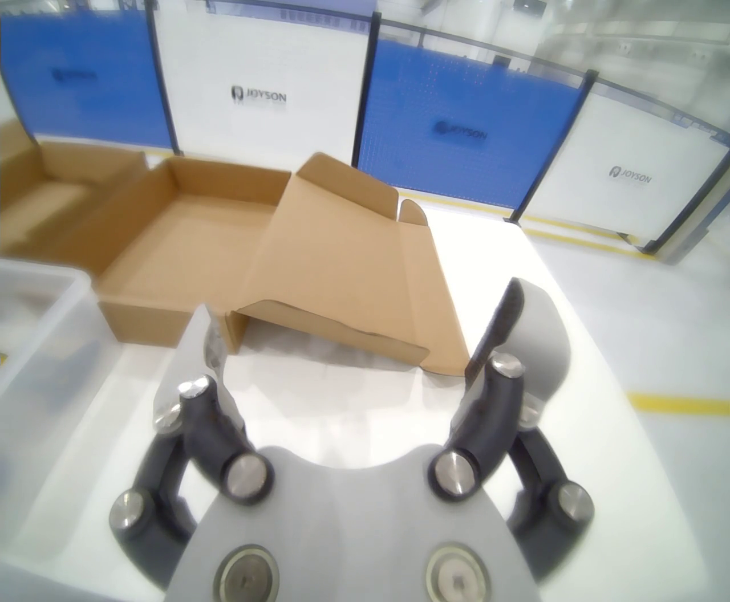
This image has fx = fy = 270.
Of point (383,33) and point (73,407), the shallower in depth is point (73,407).
The range from the camera to point (92,130) is 214.2cm.
Depth comparison of point (248,299) and point (333,171): the farther is point (333,171).
In the real scene, point (128,363) and point (92,130) are separated by 311.5cm, point to point.
